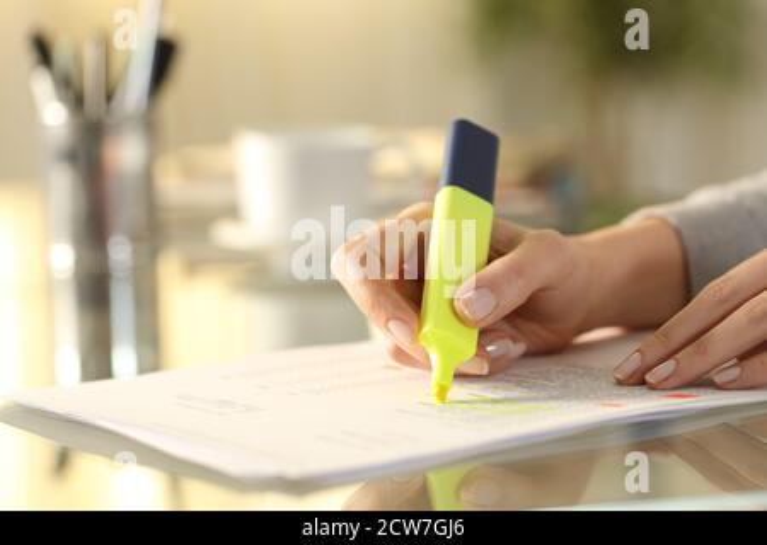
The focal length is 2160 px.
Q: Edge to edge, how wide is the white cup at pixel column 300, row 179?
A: 7.2 centimetres
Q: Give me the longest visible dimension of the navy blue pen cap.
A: 3.2 centimetres
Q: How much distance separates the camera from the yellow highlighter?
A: 87.8 centimetres
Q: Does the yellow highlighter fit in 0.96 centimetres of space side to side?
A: no
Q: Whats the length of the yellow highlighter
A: 11.3 centimetres
